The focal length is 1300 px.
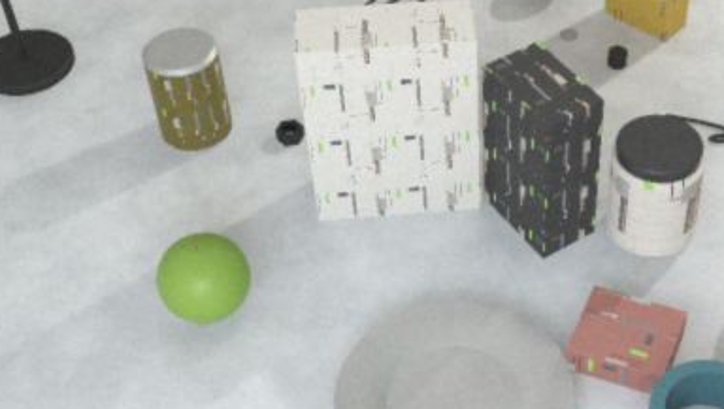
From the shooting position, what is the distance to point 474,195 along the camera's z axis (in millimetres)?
1273

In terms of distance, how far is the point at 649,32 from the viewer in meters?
1.451

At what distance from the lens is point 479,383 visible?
1136 mm

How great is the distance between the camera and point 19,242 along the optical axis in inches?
51.35

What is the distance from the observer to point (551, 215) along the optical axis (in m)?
1.196

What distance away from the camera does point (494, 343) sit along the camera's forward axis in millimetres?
1160

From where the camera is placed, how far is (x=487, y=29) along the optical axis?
1.482m

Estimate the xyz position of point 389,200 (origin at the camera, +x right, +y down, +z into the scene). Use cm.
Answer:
(2.7, -0.4, 127.5)

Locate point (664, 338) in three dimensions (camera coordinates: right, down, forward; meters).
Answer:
(0.264, 0.118, 1.121)

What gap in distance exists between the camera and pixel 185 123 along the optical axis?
1.342 meters

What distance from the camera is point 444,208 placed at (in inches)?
50.57
